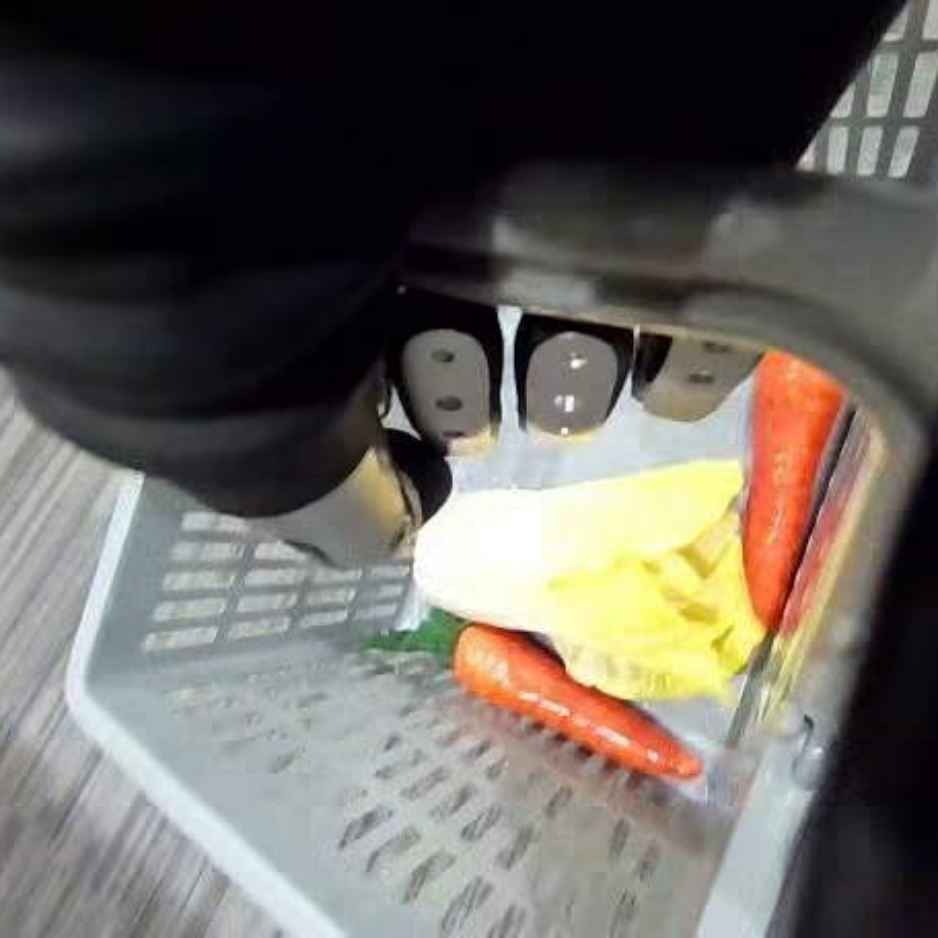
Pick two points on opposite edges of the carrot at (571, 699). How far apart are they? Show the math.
Physical size ~ 12.9 cm
Edge pixels: (458, 646), (698, 759)
Size in pixels = sqrt((698 - 458)**2 + (759 - 646)**2) = 265 px
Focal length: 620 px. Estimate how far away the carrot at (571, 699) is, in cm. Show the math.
Distance from the camera = focal length * physical size / size in pixels = 620 * 12.9 / 265 = 30.2 cm
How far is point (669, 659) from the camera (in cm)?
29.0
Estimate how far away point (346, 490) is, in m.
0.090
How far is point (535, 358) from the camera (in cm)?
9.8
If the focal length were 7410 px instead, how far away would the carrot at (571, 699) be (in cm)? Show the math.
Distance from the camera = focal length * physical size / size in pixels = 7410 * 12.9 / 265 = 360.7 cm
